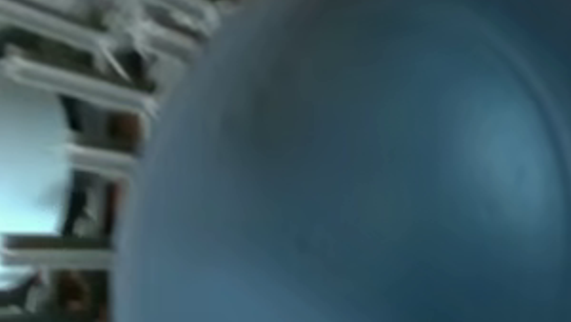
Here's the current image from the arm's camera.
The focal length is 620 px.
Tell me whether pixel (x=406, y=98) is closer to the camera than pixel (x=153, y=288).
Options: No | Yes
Yes
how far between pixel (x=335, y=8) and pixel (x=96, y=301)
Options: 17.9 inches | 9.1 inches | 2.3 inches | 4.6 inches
9.1 inches
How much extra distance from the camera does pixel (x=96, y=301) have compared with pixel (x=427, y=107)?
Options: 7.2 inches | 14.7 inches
7.2 inches
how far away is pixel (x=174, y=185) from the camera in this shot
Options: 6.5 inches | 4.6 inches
6.5 inches
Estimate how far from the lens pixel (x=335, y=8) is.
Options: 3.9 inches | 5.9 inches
5.9 inches
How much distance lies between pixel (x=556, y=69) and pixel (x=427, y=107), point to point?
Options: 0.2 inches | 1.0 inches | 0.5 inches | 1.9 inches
1.0 inches
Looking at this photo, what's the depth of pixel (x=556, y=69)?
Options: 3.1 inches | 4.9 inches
4.9 inches
